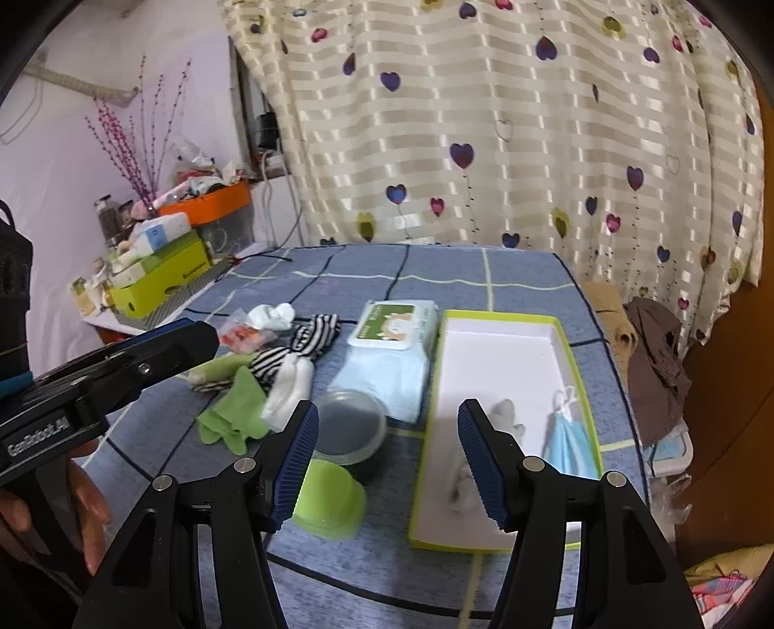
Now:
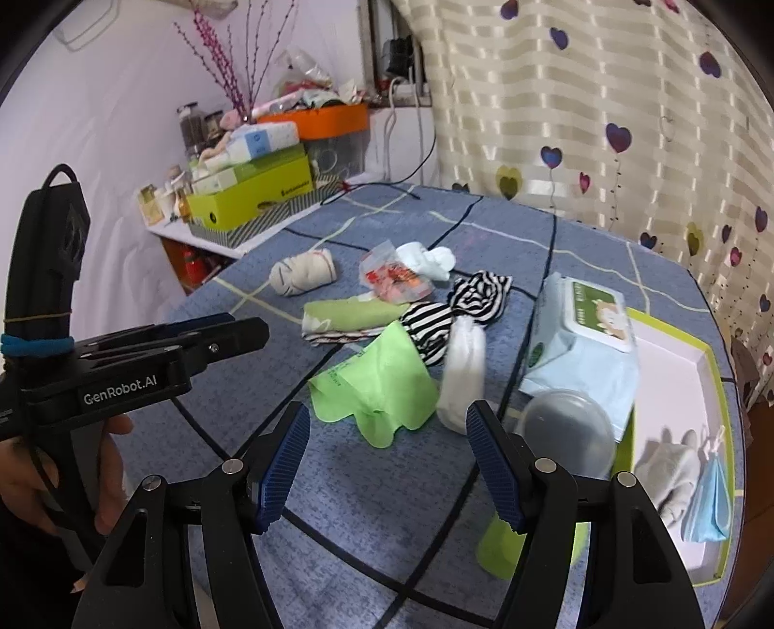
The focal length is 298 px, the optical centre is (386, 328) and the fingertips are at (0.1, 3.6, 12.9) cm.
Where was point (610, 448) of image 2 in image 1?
[375, 427]
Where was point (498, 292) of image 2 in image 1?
[318, 329]
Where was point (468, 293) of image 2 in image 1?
[302, 335]
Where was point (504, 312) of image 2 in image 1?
[334, 344]
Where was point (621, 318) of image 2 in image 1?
[413, 323]
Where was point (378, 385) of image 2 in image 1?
[237, 413]
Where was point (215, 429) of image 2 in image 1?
[143, 461]
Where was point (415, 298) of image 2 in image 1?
[255, 347]
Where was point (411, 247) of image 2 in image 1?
[259, 309]
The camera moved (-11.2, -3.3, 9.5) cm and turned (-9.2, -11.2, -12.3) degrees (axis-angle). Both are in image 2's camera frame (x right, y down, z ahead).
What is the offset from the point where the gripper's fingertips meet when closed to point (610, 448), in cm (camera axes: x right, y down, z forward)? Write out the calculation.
Same point in image 1: (375, 427)
Lens distortion: too large to triangulate
Depth by eye ≈ 13.4 cm
Right of the camera ≈ 13.8 cm
Down from the camera ≈ 7.4 cm
Offset = (right, down, depth) − fingertips = (13.8, 7.4, 13.4) − (0.1, 3.6, 12.9) = (13.7, 3.8, 0.5) cm
If I closed now, would that point be between the fingertips? no
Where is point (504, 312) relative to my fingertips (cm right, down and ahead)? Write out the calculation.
Same point in image 1: (334, 344)
Lens distortion: small
Corrected for the turn = (334, 344) rotated by (9.2, 11.2, 12.3) degrees = (395, 291)
Parallax in x = 395 − 504 = -109 px
Pixels from centre = 395 − 386 = 9 px
Depth = (focal length × move right − pixels from centre × move ahead) ÷ parallax = (298 × (-11.2) − 9 × 9.5) ÷ (-109) = (-3337.6 − 85.5) ÷ (-109) = -3423.1 ÷ (-109) = 31.4 cm
Right of the camera ≈ 13.3 cm
Down from the camera ≈ -1.8 cm
Offset = (right, down, depth) − fingertips = (13.3, -1.8, 31.4) − (0.1, 3.6, 12.9) = (13.2, -5.4, 18.5) cm
If I closed now, would that point be between the fingertips? no
